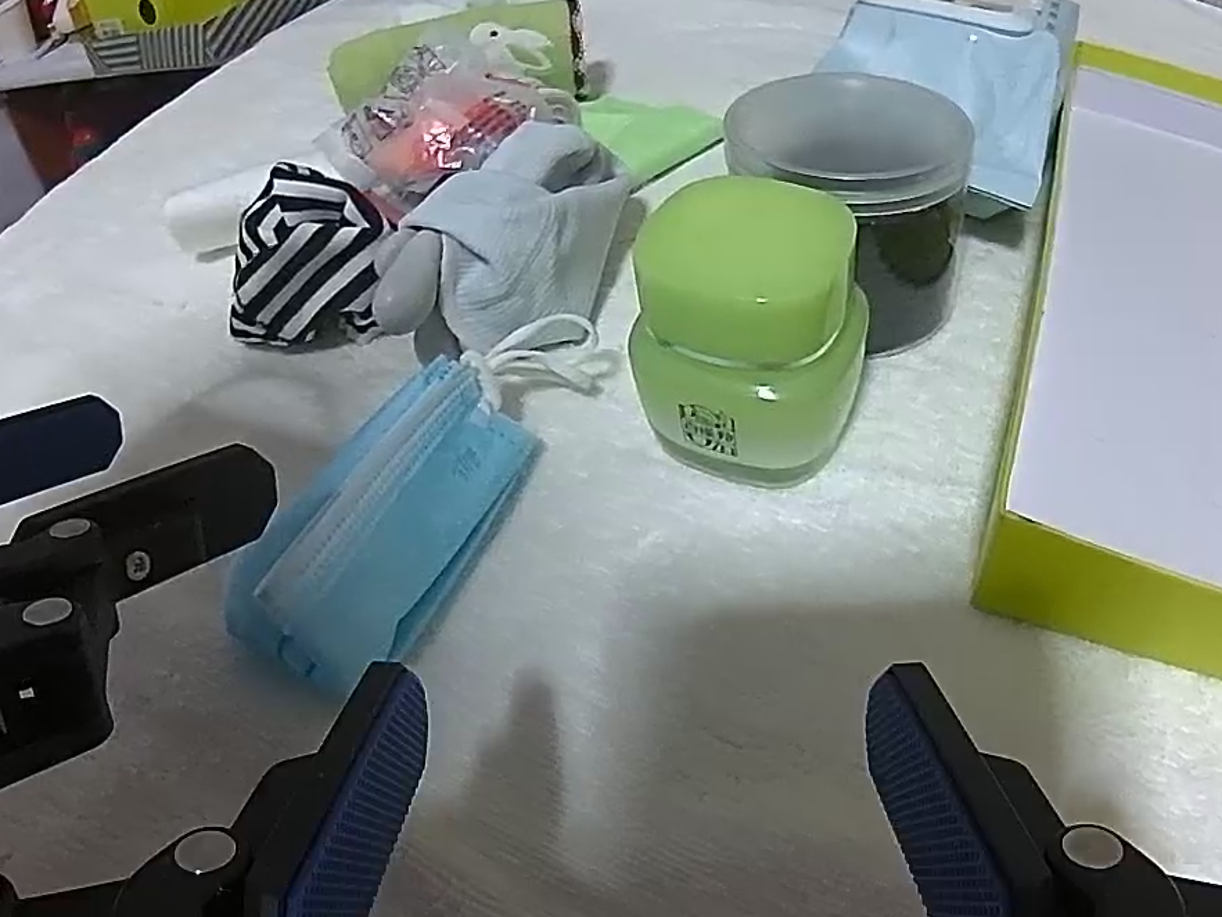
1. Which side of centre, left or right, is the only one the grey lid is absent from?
Left.
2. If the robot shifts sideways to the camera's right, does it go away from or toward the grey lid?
Toward.
